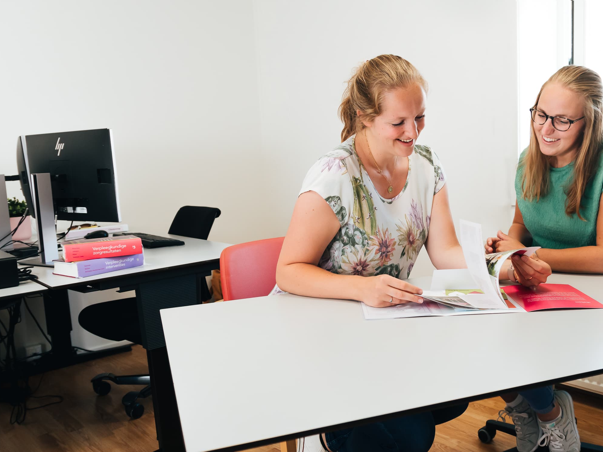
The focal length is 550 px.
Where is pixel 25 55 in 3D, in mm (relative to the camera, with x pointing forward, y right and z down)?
(3415, -1637, -1015)

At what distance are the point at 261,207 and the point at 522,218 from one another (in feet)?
9.05

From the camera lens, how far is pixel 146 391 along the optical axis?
8.83 feet

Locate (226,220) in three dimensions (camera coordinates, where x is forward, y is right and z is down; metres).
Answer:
(4.28, -0.57, -0.04)

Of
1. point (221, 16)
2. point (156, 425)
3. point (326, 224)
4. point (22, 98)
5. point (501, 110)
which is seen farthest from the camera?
point (221, 16)

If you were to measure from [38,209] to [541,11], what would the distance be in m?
2.41

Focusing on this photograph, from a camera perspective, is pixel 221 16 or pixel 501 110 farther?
pixel 221 16

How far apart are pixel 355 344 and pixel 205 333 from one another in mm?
337

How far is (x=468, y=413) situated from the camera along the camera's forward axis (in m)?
2.40

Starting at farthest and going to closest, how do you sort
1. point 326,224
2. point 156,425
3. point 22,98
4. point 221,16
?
point 221,16 → point 22,98 → point 156,425 → point 326,224

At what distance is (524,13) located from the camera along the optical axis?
2.55 metres

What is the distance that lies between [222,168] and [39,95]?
131 centimetres

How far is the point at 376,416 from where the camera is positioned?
777 millimetres

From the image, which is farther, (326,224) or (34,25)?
(34,25)

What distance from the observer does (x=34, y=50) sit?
3443mm

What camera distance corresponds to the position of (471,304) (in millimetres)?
1225

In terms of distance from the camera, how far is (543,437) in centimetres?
160

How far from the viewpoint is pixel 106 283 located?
79.1 inches

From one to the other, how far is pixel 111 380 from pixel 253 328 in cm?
205

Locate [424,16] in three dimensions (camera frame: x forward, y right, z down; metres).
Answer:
(2.98, 0.68, -1.15)

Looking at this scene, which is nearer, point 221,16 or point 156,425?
point 156,425

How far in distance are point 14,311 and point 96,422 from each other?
99 centimetres

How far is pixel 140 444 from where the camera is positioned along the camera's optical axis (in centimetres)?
238
